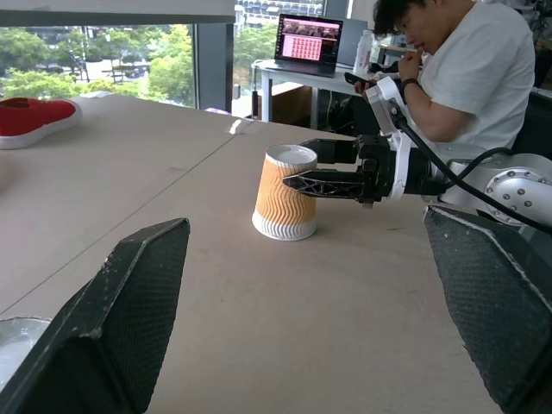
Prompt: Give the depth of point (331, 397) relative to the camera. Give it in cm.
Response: 22.9 cm

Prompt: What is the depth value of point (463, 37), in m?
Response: 0.810 m

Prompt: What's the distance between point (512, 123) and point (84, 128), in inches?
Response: 38.5 in

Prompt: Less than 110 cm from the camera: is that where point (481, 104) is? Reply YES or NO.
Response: YES

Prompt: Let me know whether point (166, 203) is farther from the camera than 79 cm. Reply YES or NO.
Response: NO

